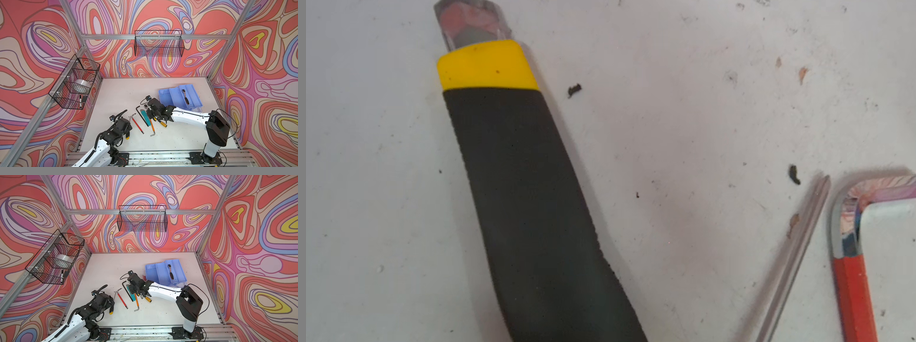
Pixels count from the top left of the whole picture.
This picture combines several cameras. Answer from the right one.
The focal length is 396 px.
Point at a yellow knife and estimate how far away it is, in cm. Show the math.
Pixel: (543, 245)
Edges: (492, 285), (598, 241)
Size in pixels = √((598 − 492)² + (285 − 241)²) = 115 px
Real size ≈ 3.5 cm
Distance from the camera = focal length × real size / size in pixels = 396 × 3.5 / 115 = 12.1 cm
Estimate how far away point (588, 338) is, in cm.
12.3
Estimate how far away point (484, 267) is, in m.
0.134
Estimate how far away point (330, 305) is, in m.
0.122
